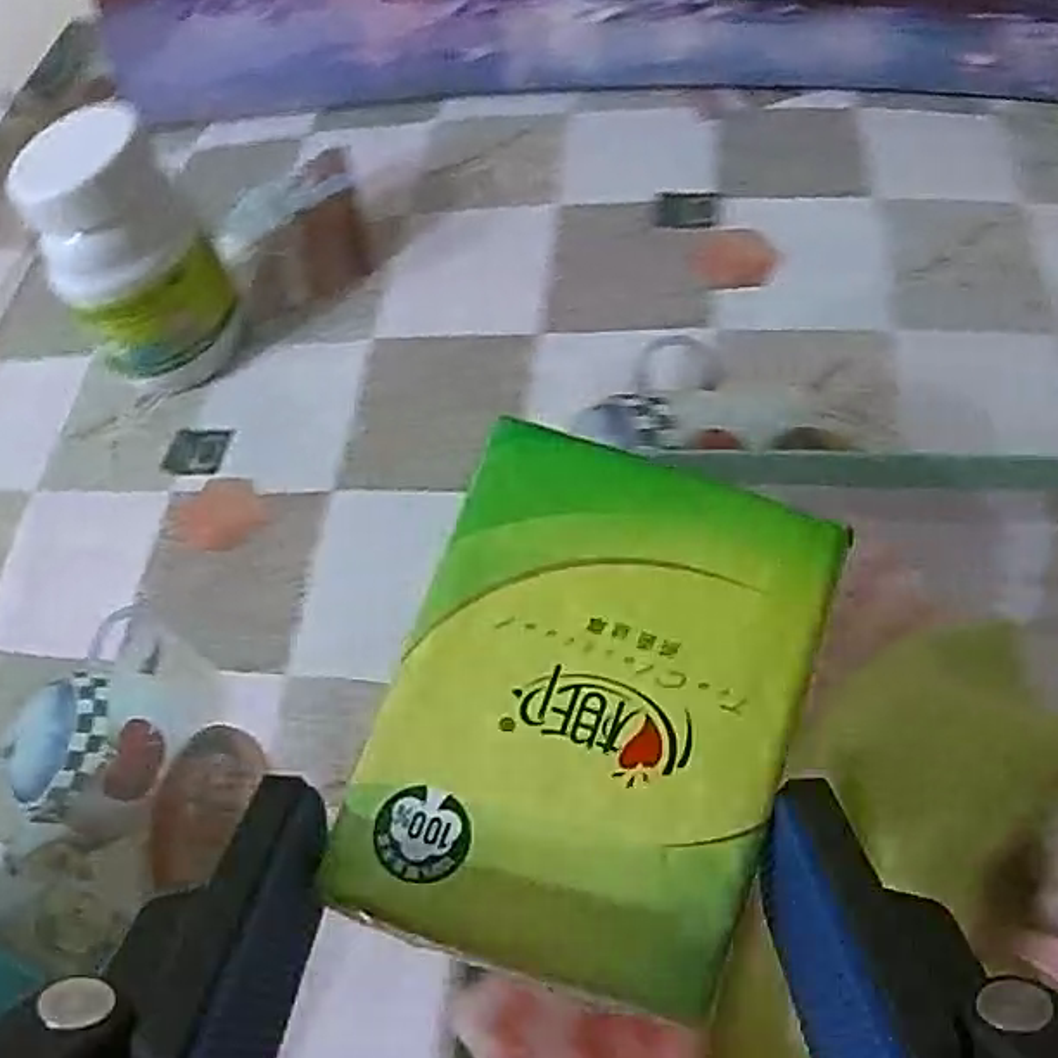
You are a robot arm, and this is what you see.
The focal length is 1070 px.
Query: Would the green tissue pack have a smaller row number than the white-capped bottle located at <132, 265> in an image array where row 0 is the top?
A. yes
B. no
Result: B.
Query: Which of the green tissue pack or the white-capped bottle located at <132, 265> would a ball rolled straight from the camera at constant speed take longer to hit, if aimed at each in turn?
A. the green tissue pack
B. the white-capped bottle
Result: B.
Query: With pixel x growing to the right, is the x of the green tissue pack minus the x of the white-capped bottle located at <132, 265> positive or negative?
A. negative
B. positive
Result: B.
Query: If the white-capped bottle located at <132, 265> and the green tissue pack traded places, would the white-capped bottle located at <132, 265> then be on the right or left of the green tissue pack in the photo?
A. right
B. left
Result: A.
